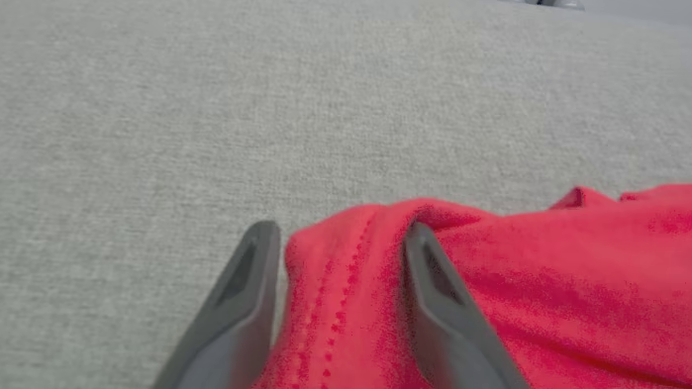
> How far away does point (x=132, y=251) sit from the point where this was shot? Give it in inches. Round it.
6 inches
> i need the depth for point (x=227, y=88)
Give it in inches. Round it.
8 inches
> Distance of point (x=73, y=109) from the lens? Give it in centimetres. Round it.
18 centimetres
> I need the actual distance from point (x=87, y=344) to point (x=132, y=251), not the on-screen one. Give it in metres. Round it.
0.03 metres
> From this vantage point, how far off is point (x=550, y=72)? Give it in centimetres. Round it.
23 centimetres
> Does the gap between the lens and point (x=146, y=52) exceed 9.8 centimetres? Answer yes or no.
Yes
